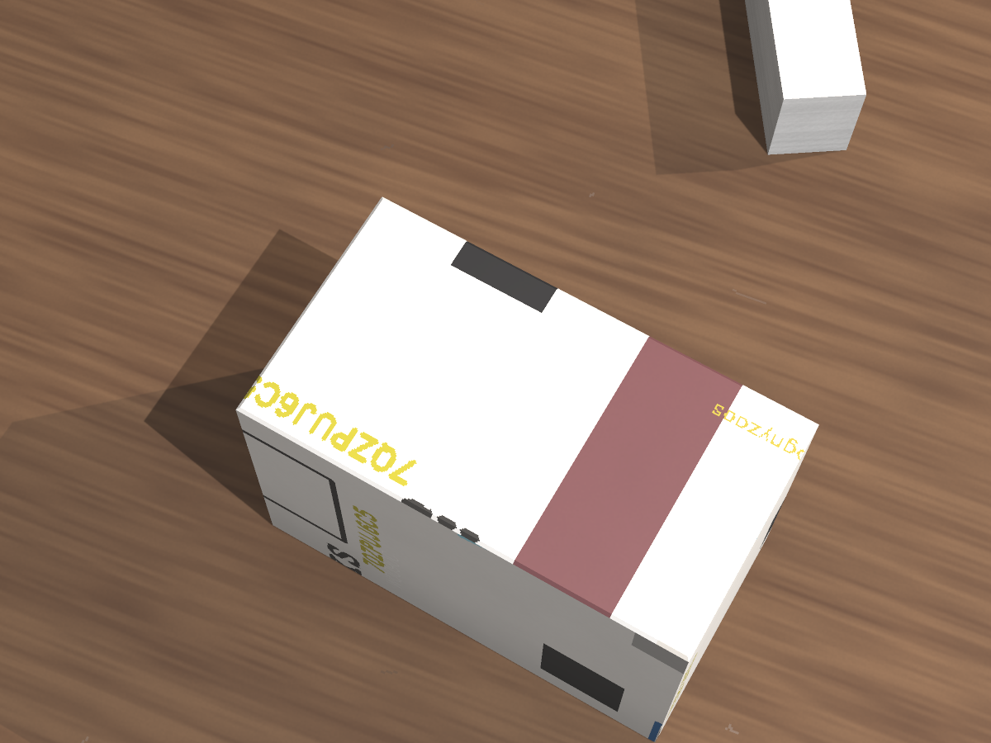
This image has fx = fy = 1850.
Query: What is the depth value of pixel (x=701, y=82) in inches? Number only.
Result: 21.5
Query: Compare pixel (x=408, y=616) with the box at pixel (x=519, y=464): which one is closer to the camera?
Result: box at pixel (x=519, y=464)
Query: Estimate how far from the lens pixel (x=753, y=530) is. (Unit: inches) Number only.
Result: 15.9
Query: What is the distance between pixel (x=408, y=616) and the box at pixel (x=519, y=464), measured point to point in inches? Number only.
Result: 3.5
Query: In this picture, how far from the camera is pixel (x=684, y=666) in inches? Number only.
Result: 15.7
